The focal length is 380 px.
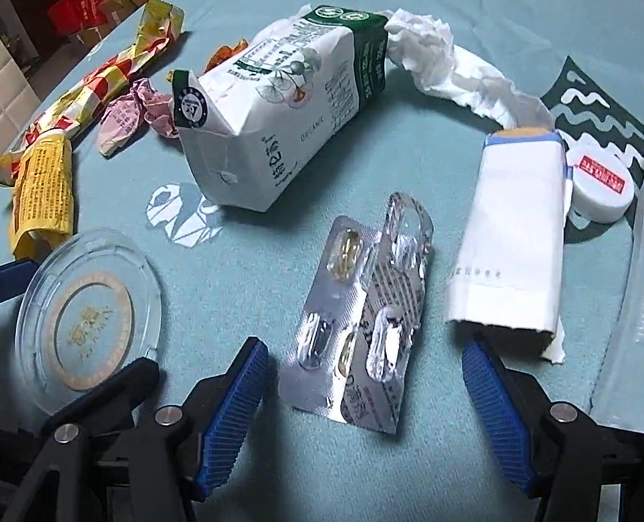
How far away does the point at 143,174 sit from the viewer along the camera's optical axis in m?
0.186

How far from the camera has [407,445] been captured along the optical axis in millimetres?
109

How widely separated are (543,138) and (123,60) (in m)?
0.273

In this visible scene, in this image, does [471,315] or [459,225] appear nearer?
[471,315]

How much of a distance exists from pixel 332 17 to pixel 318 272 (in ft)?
0.375

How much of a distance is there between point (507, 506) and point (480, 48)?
0.248 m

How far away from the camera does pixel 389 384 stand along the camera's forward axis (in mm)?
101

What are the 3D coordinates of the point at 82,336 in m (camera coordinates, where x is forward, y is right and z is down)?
(0.145, -0.110, 0.035)

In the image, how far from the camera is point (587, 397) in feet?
0.338

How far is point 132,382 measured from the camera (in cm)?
11.6

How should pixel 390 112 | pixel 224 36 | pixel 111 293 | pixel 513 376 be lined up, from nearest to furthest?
pixel 513 376, pixel 111 293, pixel 390 112, pixel 224 36

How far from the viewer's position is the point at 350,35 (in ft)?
0.447

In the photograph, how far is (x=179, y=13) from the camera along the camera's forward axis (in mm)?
240

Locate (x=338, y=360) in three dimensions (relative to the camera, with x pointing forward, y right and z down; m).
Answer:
(0.119, 0.005, 0.032)

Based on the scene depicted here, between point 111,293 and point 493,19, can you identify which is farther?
point 493,19

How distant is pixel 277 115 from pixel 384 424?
105mm

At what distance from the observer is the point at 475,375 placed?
10.2 centimetres

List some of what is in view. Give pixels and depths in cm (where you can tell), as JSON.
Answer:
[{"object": "silver blister pack", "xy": [365, 337], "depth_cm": 10.7}, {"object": "white box", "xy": [512, 245], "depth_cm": 10.5}, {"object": "small round white tub", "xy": [604, 190], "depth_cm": 12.7}, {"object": "clear round plastic lid", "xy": [90, 312]}]
